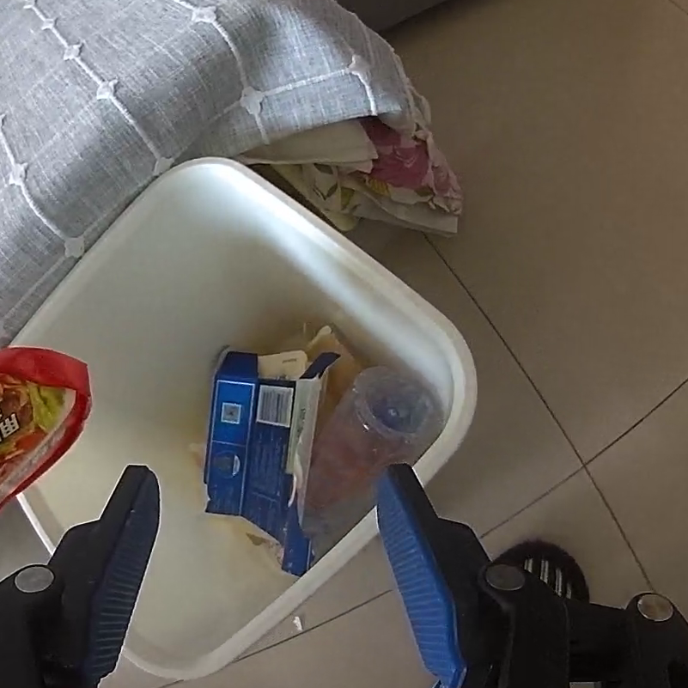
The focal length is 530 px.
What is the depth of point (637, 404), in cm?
39.8
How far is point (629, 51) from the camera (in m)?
0.487
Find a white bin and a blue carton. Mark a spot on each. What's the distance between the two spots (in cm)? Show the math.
White bin: pixel (211, 263), depth ≈ 36.3 cm
Blue carton: pixel (258, 418), depth ≈ 33.3 cm
Gap in the image plane ≈ 10.8 cm
Depth gap = 36.3 − 33.3 = 3.0 cm
Straight-line distance = √(gap in the image plane² + depth gap²) = √(10.8² + 3.0²) = 11.2 cm
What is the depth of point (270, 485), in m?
0.336
